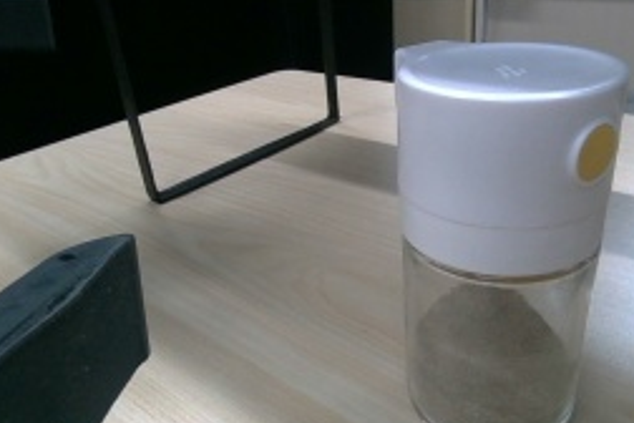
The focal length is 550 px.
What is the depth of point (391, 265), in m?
0.297
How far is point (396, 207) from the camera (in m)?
0.356
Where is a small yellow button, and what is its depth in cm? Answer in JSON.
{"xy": [600, 144], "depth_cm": 13.3}
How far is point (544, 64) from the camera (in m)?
0.144
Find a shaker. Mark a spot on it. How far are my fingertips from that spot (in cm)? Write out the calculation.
Where the fingertips would meet: at (399, 246), depth ≈ 11.2 cm
Shaker: at (511, 107), depth ≈ 12.4 cm
Forward = object depth - fingertip depth = 12.4 - 11.2 = 1.2 cm
Right of the fingertips ≈ 2.6 cm
Down from the fingertips ≈ -3.1 cm
Total distance = sqrt(forward^2 + right^2 + down^2) = sqrt(1.2^2 + 2.6^2 + (-3.1)^2) = 4.2 cm
